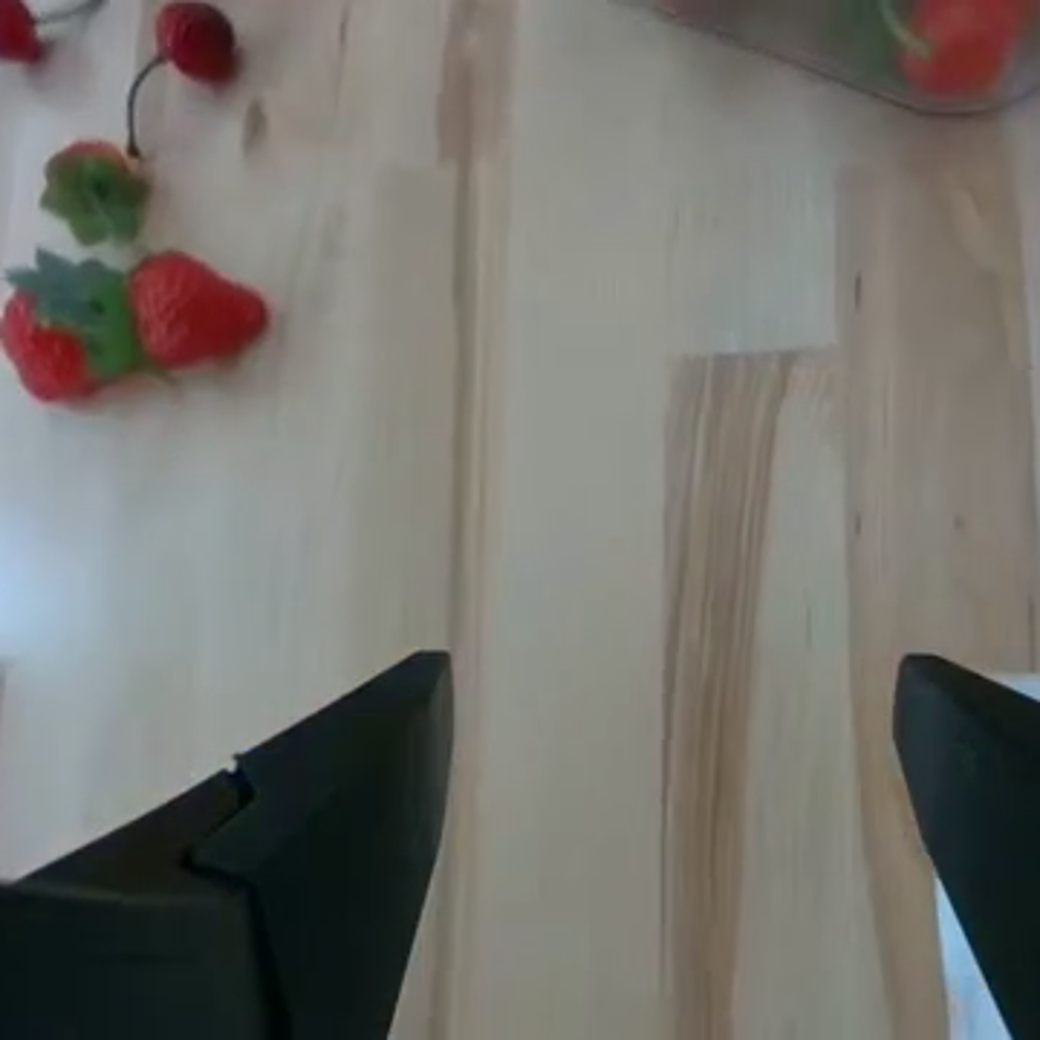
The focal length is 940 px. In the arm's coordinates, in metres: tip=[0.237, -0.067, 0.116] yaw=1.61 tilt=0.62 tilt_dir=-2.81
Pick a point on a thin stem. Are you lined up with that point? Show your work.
Thin stem: pixel (157, 62)
Where the gripper would land if it went straight down: (735, 726)
Error right in the picture ≈ -0.177 m
Error up in the picture ≈ 0.212 m
Picture right, in the arm's axes = (cos(yaw), sin(yaw)) = (cos(1.61), sin(1.61)) = (-0.039, 0.999)
Picture up, in the arm's axes = (-sin(yaw), cos(yaw)) = (-0.999, -0.039)
Move = error right * picture right + error up * picture up = -0.177 * (-0.039, 0.999) + 0.212 * (-0.999, -0.039) = (-0.205, -0.185) m
New position = tip + move = (0.237, -0.067) + (-0.205, -0.185) = (0.032, -0.252) m
Length of the move = sqrt((-0.205)^2 + (-0.185)^2) = 0.276 m
Lined up (within 0.02 m)? 0.276 >= 0.02, so no
